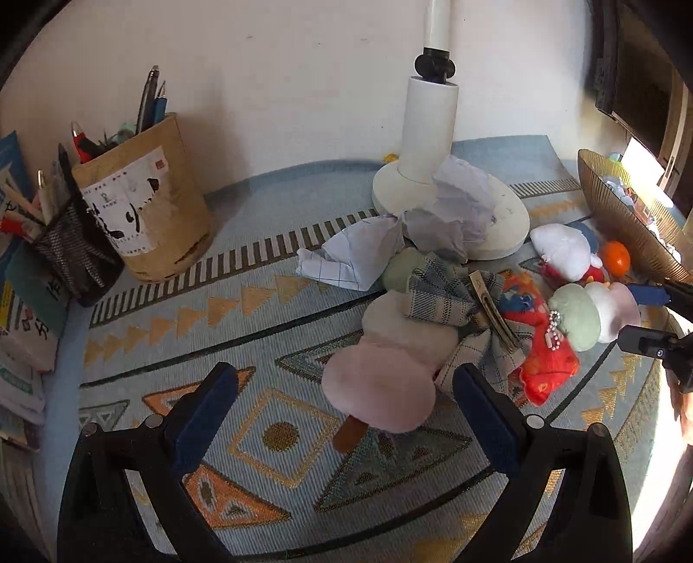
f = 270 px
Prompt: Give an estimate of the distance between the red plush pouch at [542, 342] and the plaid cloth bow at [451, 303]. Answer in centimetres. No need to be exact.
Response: roughly 7 cm

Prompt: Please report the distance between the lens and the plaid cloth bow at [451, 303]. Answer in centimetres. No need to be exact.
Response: roughly 12 cm

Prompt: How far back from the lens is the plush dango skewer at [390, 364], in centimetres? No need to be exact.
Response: roughly 12 cm

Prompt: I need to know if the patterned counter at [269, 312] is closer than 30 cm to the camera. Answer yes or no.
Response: yes

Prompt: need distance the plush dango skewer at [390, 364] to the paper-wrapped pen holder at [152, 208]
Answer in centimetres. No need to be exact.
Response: roughly 18 cm

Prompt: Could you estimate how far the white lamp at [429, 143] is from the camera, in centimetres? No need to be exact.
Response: roughly 20 cm

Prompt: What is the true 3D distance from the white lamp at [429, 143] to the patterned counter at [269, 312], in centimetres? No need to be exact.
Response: roughly 19 cm

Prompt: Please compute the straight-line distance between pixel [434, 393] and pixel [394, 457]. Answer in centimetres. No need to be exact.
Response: roughly 4 cm

